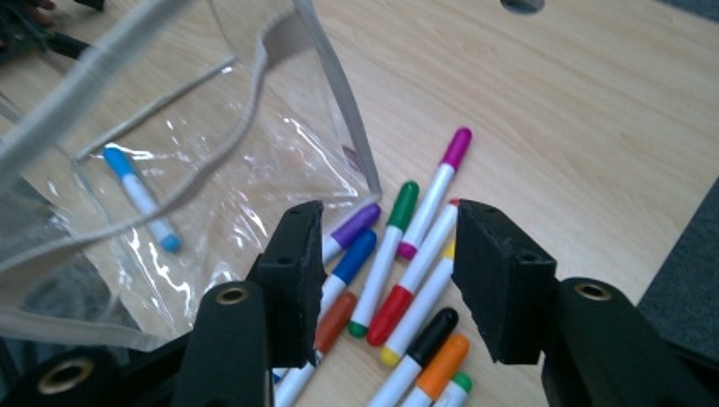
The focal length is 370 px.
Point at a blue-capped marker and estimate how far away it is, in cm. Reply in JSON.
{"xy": [117, 163], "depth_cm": 34.3}
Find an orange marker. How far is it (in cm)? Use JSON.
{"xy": [433, 380], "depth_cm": 24.9}
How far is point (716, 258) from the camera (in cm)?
94.2
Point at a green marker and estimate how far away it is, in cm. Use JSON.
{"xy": [402, 209], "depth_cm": 30.5}
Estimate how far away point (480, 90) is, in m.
0.37
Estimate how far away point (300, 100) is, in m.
0.38
